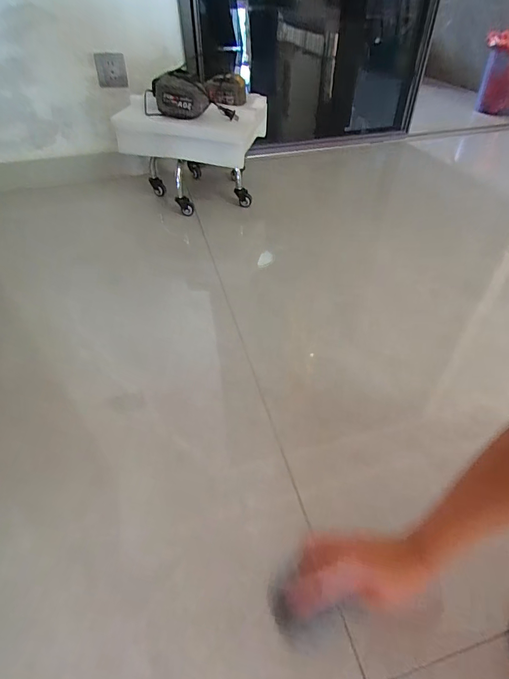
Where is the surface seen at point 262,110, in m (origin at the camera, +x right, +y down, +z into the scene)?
(0.022, -0.674, 1.125)

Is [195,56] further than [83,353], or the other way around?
[195,56]

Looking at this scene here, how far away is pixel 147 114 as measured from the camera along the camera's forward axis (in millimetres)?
1031

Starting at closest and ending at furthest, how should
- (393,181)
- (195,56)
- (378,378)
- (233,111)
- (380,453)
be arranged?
(380,453)
(378,378)
(233,111)
(195,56)
(393,181)

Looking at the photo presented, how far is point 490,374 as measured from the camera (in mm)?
703

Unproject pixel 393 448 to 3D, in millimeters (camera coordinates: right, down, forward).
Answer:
(213, 168, 587)

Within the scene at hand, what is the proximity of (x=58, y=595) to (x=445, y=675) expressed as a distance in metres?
0.44

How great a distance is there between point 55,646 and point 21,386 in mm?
401

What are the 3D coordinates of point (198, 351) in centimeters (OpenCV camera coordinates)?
(-10.9, 2.4, 73.5)

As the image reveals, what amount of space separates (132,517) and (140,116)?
1003mm

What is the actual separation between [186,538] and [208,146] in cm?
90.7

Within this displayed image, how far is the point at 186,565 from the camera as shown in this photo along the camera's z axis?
0.47 meters

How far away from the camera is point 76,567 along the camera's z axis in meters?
0.47

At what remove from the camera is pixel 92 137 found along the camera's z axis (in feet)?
4.15

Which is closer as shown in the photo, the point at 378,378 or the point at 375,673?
the point at 375,673

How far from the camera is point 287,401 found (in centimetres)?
64.4

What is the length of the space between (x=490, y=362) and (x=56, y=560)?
771 millimetres

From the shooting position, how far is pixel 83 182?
4.108ft

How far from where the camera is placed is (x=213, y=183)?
51.65 inches

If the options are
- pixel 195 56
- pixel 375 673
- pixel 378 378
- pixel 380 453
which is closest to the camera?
pixel 375 673

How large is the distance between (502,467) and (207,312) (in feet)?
1.96

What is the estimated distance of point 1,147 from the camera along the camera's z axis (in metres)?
1.24

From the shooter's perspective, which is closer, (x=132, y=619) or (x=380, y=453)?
(x=132, y=619)
